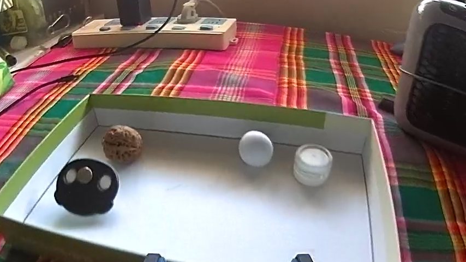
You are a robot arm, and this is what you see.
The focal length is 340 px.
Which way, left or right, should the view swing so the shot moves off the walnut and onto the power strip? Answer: Right
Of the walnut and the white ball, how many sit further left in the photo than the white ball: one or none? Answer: One
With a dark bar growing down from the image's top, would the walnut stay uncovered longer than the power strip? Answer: Yes
